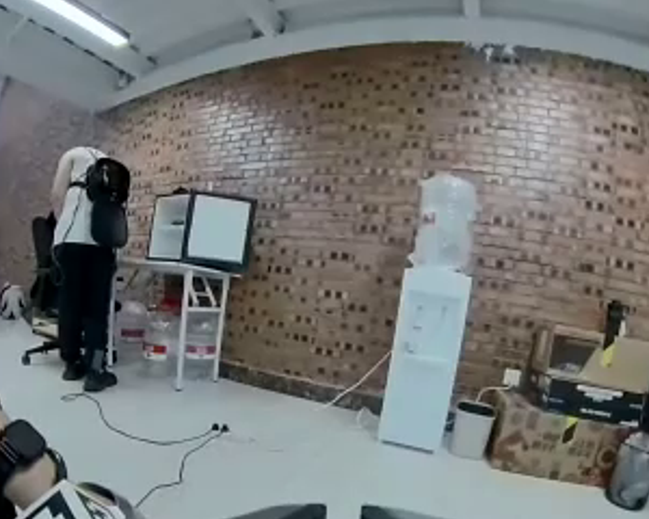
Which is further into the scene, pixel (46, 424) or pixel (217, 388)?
pixel (217, 388)

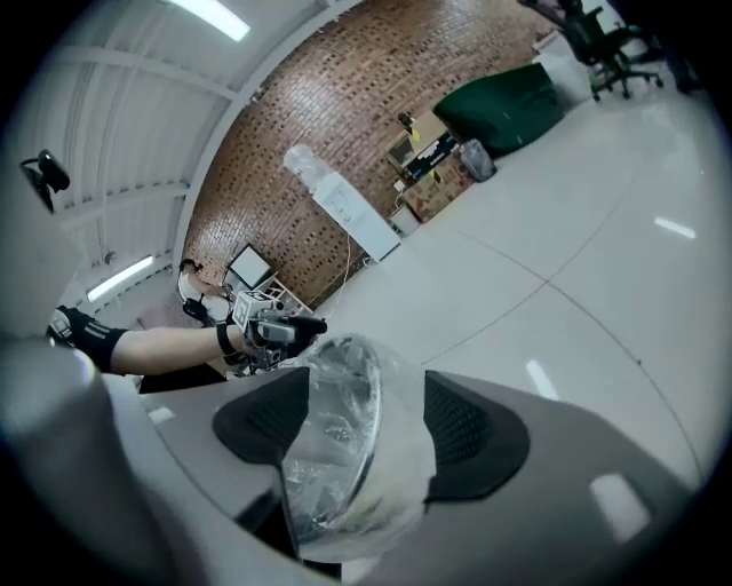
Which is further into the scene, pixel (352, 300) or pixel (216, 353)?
pixel (352, 300)

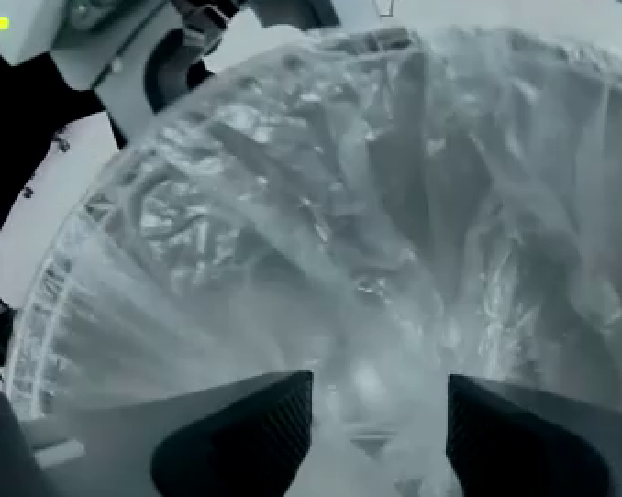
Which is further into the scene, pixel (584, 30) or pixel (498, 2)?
pixel (498, 2)

